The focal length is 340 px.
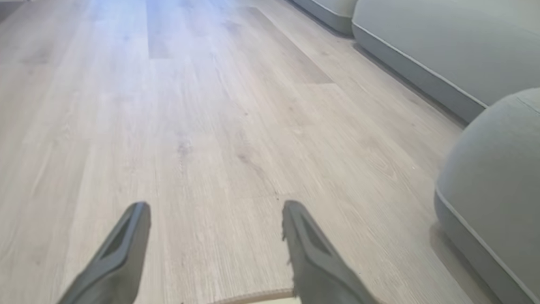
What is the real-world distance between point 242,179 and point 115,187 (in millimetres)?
321

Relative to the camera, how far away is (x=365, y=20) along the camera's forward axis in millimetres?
1689

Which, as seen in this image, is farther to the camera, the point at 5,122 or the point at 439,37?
the point at 439,37

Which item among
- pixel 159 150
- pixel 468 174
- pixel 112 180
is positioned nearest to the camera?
pixel 468 174

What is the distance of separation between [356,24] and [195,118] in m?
1.074

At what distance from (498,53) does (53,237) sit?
1.286 meters

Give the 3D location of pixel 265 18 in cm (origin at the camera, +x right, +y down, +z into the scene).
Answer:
(-3.8, -83.0, 213.5)

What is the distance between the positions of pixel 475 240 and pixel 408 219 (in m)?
0.193

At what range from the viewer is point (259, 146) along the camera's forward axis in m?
0.997

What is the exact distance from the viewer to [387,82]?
148.3cm

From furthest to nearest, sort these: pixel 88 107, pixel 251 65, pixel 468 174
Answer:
pixel 251 65 → pixel 88 107 → pixel 468 174

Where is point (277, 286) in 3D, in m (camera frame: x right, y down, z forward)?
(0.013, 0.254, 0.620)

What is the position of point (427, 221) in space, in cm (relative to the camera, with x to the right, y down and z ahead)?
(36.7, 16.5, 82.5)

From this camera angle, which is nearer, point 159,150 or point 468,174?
point 468,174

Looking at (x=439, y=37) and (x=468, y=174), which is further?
(x=439, y=37)

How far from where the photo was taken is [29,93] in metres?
1.096

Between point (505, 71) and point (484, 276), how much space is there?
26.49 inches

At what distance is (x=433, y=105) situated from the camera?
4.410ft

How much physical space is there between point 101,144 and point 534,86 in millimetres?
1200

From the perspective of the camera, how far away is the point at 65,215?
2.257 ft

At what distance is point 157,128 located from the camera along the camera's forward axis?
1013 millimetres

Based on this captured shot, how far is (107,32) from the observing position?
1698mm

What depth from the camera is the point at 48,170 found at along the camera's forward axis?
0.797 meters
